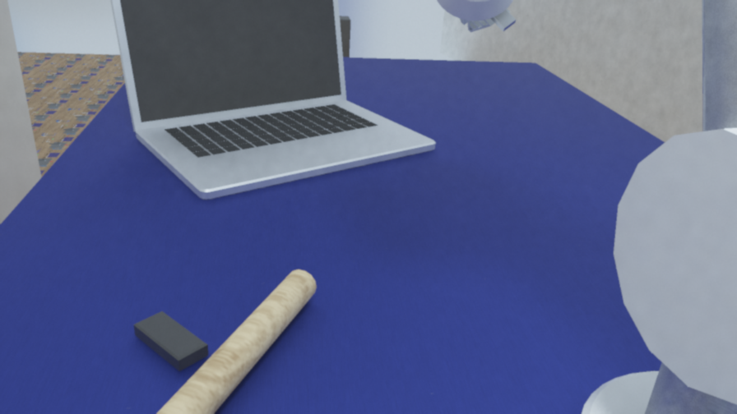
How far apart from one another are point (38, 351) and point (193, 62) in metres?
0.49

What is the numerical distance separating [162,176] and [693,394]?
0.57m

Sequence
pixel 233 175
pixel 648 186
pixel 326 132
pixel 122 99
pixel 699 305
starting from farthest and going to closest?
pixel 122 99 > pixel 326 132 > pixel 233 175 > pixel 648 186 > pixel 699 305

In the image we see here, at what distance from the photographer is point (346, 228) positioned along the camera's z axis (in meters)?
0.60

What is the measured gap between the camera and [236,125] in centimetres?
82.2

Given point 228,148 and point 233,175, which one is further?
point 228,148

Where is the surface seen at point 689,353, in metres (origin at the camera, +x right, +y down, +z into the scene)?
(0.136, 0.062, 0.259)

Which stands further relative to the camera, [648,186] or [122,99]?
[122,99]

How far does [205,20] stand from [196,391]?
0.59 meters

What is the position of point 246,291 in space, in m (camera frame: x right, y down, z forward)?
(-0.099, 0.068, 0.494)

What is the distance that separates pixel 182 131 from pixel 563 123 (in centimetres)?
57.2

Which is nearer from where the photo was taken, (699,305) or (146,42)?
(699,305)

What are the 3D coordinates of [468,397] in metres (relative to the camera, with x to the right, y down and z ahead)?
(0.065, 0.124, 0.399)

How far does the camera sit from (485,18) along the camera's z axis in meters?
0.48

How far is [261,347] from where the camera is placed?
408mm

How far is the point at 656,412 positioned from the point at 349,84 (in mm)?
874

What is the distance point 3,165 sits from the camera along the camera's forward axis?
116.0 cm

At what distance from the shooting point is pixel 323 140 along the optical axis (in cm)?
79.2

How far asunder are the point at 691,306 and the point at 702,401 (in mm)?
54

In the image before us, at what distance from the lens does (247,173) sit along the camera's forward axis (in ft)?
2.23

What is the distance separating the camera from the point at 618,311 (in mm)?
498

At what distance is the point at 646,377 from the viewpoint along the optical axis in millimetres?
374

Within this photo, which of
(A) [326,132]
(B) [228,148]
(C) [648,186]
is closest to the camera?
(C) [648,186]
